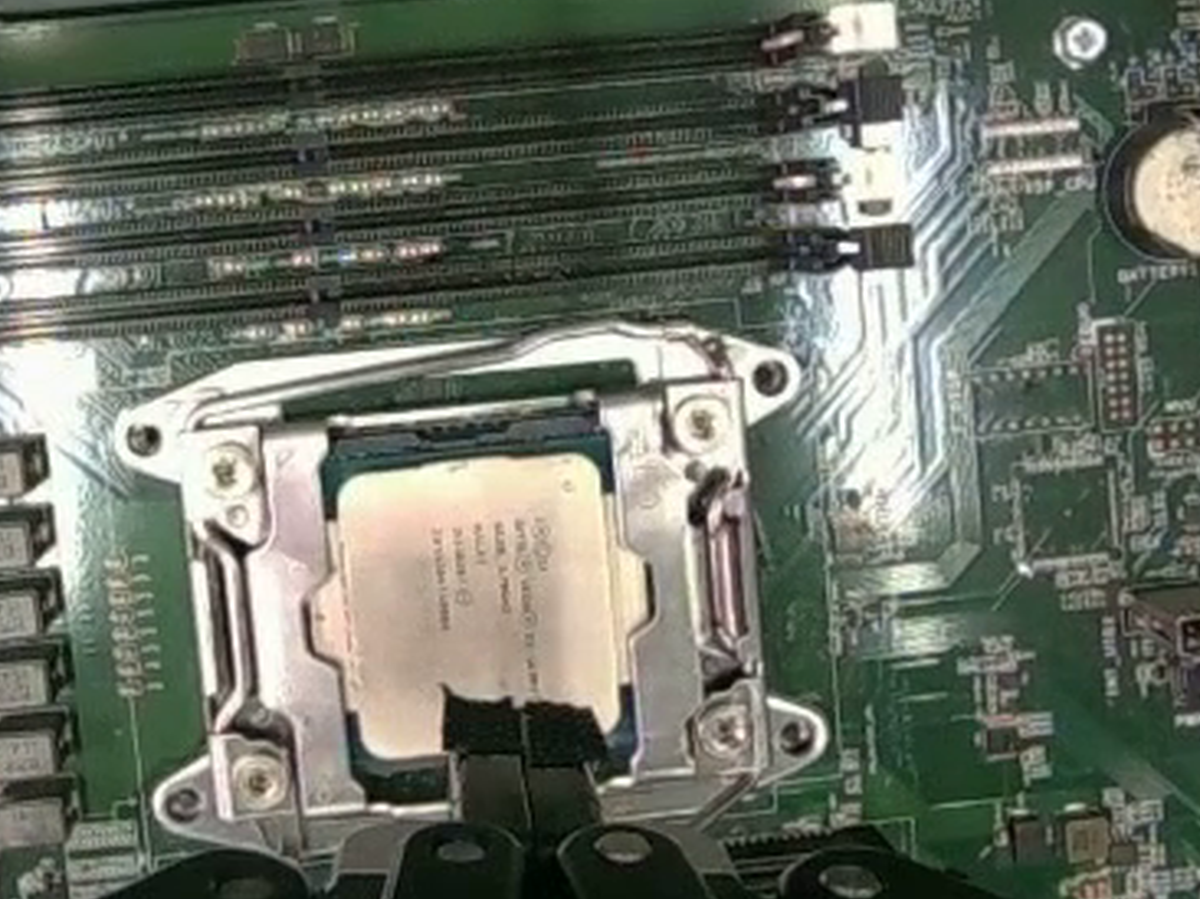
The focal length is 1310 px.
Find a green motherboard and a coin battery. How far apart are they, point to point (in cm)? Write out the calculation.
Green motherboard: at (1034, 444), depth ≈ 20.2 cm
Coin battery: at (1188, 188), depth ≈ 19.5 cm
Offset in the image plane ≈ 4.5 cm
Depth offset = 20.2 - 19.5 = 0.7 cm
Distance = √(offset in the image plane² + depth offset²) = √(4.5² + 0.7²) = 4.6 cm
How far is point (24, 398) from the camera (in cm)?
19.4
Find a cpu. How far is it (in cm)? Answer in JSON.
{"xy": [477, 569], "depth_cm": 19.1}
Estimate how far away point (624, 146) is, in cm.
19.5
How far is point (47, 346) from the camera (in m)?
0.194
